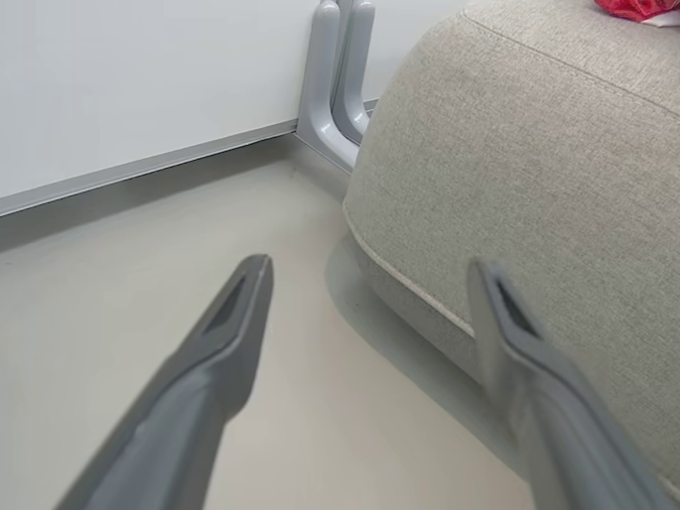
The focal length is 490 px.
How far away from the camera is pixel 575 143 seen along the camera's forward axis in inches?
11.90

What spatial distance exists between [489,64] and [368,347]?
0.31 meters

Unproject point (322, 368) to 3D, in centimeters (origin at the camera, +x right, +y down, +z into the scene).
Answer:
(-1.7, 11.4, 48.6)

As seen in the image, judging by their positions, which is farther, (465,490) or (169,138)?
(169,138)

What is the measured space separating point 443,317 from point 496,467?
158mm

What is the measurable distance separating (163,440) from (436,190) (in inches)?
13.03

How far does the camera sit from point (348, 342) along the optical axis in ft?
1.70

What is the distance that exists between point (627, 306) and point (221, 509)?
33.0cm

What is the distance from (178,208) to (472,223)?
38.9 cm

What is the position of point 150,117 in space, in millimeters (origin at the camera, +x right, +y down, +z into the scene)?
(-200, -146, 512)

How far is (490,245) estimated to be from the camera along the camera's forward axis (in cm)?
35.7

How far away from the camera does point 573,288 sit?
326 millimetres

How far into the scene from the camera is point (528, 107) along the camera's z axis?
1.040 feet

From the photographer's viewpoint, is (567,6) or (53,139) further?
(53,139)

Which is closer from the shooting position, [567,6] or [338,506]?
[567,6]

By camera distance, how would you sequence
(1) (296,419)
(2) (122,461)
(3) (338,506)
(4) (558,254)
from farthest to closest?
(1) (296,419)
(3) (338,506)
(4) (558,254)
(2) (122,461)

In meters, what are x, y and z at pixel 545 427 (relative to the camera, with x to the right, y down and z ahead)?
(0.031, 0.026, 0.071)

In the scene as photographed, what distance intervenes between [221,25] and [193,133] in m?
0.13

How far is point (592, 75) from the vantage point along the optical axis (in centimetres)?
30.3

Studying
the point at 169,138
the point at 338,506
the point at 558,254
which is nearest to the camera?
the point at 558,254

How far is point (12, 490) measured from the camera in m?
0.35

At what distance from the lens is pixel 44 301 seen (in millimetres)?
472

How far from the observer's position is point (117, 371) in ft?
1.43
